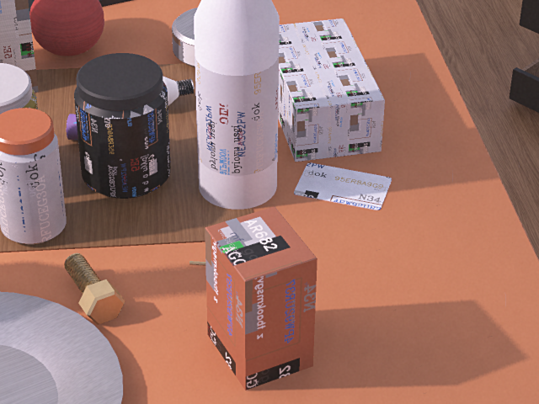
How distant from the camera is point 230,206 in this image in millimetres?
1297

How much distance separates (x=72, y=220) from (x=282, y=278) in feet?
0.992

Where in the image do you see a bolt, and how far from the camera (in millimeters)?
(93, 290), 1161 millimeters

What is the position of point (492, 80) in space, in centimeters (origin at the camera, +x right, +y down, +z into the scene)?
(47.9, -26.2, 294.3)

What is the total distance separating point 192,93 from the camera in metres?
1.433

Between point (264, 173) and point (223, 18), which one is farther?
point (264, 173)

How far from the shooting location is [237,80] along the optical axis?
1.209 metres

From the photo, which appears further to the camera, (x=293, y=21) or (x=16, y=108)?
(x=293, y=21)

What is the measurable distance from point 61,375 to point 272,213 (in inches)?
8.55

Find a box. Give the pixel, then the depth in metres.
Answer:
[327,93], 1.346 metres

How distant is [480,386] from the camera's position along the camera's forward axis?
1.118m

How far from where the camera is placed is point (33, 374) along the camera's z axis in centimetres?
111.9

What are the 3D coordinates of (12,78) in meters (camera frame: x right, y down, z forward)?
(-0.239, -0.114, 1.268)

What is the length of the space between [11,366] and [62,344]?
0.149 ft

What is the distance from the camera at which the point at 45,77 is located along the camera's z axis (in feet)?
4.850

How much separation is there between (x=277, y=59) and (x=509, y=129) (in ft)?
5.388

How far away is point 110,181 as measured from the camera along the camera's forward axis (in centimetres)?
129.1

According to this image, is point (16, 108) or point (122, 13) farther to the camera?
point (122, 13)

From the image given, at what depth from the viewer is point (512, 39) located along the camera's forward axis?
3.079 meters
